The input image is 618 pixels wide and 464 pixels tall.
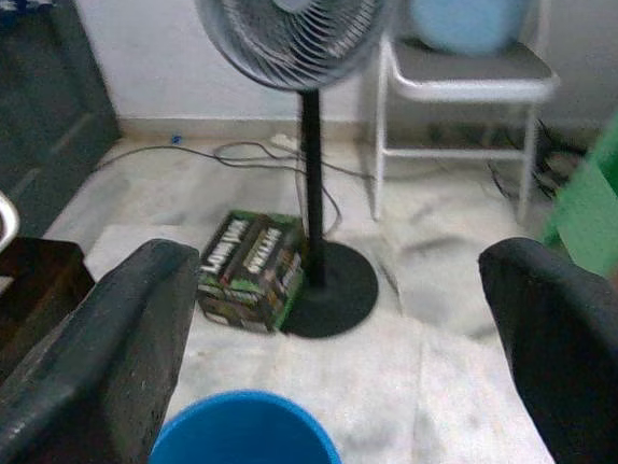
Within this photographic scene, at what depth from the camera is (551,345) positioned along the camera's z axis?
0.075 m

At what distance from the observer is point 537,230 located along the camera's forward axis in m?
1.097

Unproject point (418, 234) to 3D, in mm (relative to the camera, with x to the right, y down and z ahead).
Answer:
(278, 7, 1119)

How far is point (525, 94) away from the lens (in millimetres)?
933

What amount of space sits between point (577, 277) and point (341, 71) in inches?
20.74

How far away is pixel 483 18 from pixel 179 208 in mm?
917

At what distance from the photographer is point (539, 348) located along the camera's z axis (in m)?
0.079

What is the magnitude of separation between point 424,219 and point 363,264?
0.243 m

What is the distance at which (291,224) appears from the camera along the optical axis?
954mm

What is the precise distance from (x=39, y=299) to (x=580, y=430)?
1.873 ft

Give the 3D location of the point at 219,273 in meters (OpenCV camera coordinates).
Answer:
(-0.182, 0.086, 0.886)

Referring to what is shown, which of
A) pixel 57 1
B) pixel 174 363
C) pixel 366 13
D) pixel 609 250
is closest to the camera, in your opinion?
pixel 174 363

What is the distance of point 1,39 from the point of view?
103.6cm

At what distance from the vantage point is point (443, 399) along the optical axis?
81.6 centimetres

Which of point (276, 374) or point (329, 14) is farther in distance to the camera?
point (276, 374)

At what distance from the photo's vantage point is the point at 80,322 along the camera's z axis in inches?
2.49

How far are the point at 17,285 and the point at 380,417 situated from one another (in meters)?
0.619

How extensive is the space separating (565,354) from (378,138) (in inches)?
42.94

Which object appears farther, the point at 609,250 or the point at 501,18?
the point at 501,18

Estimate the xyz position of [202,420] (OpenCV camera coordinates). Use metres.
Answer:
(-0.147, 0.261, 0.608)

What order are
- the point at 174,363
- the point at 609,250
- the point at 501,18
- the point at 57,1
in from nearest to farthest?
the point at 174,363
the point at 609,250
the point at 501,18
the point at 57,1

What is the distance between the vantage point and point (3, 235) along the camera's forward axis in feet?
1.469

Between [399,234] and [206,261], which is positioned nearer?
[206,261]
